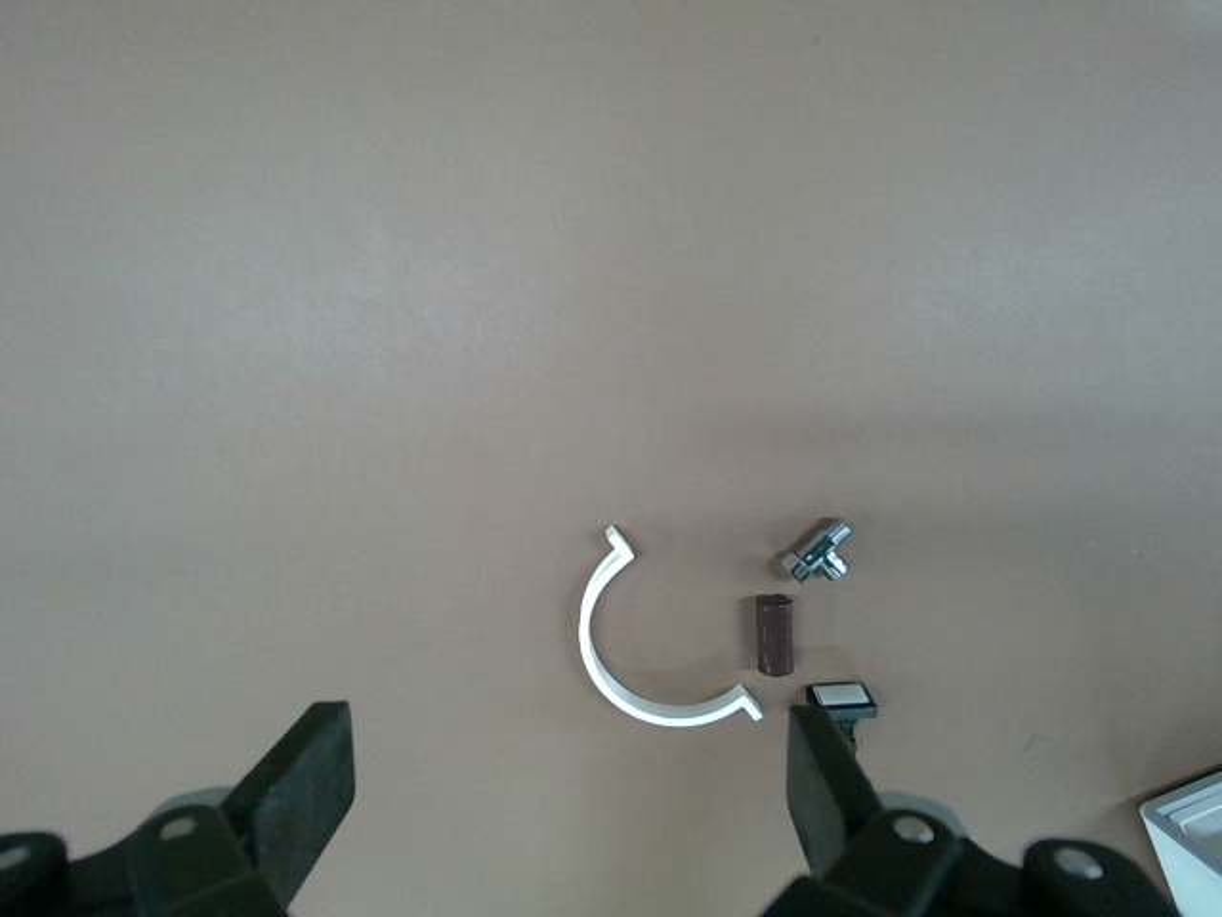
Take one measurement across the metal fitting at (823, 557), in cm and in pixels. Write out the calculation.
True size ≈ 5.9 cm
Edge pixels: (798, 581), (852, 530)
Size in pixels = √((852 − 798)² + (581 − 530)²) = 74 px
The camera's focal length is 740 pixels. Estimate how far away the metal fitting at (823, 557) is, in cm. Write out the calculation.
Distance from the camera = focal length × true size / size in pixels = 740 × 5.9 / 74 = 59.0 cm
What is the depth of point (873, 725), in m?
0.632
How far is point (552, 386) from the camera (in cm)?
58.6
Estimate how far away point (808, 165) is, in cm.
56.4
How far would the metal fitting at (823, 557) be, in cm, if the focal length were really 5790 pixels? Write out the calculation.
Distance from the camera = focal length × true size / size in pixels = 5790 × 5.9 / 74 = 461.6 cm
